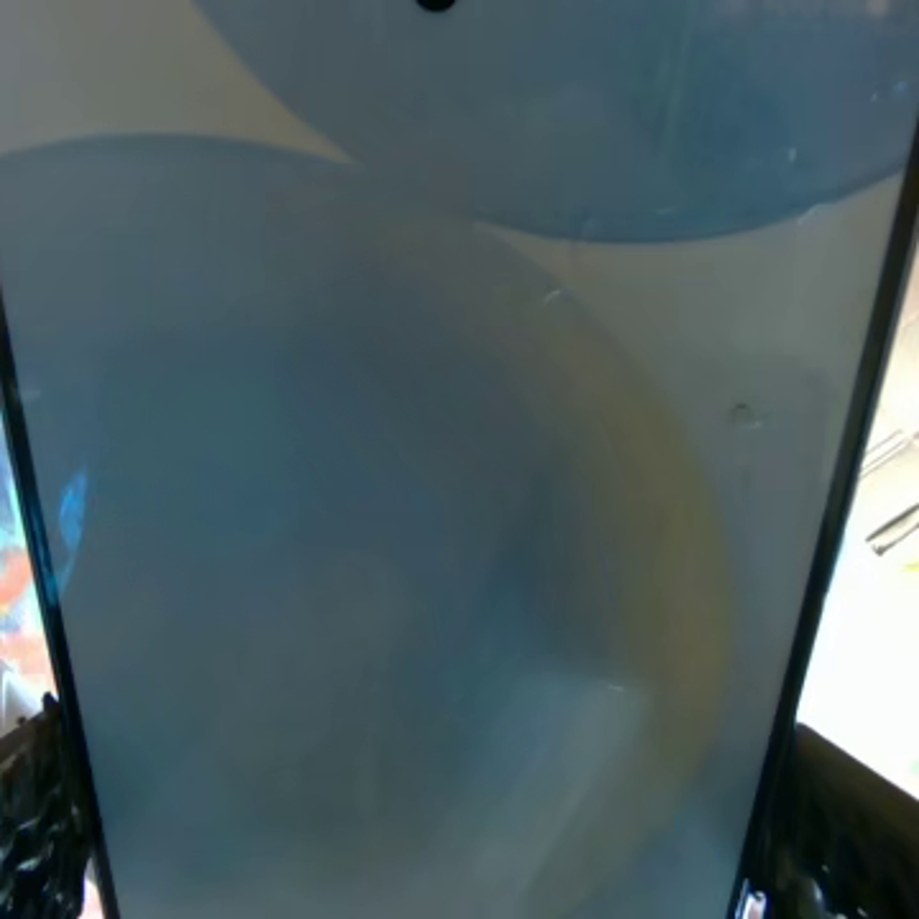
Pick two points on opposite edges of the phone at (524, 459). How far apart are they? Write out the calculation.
Actual span ≈ 7.5 cm
Edge pixels: (16, 459), (856, 459)
Apparent span = 856 − 16 = 840 px
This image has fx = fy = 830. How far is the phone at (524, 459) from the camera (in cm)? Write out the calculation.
Depth = focal length × actual span / apparent span = 830 × 7.5 / 840 = 7.4 cm
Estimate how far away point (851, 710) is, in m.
1.115
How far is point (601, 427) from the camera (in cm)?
7.3
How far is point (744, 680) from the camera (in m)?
0.080
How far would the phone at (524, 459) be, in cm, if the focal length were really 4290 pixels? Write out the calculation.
Depth = focal length × actual span / apparent span = 4290 × 7.5 / 840 = 38.3 cm
